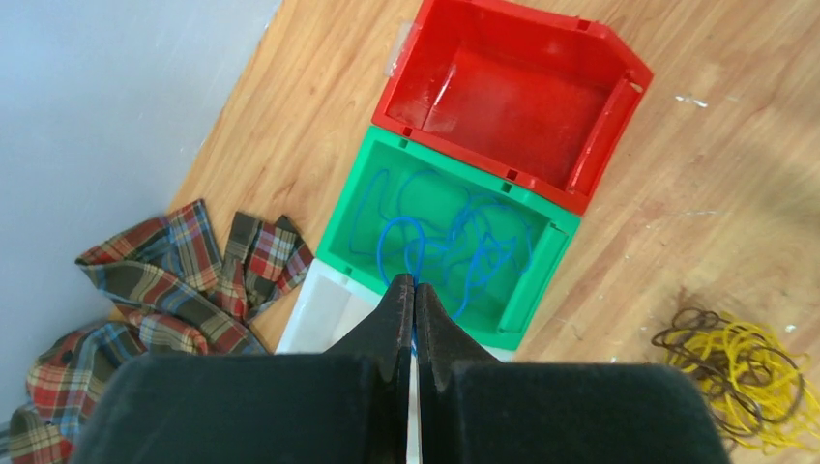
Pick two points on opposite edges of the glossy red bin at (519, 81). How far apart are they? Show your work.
True span ≈ 18.1 cm
Edge pixels: (407, 38), (621, 133)
Span in pixels = sqrt((621 - 407)^2 + (133 - 38)^2) = 234 px
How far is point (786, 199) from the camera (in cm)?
30.6
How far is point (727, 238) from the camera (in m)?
0.319
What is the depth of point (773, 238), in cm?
30.9
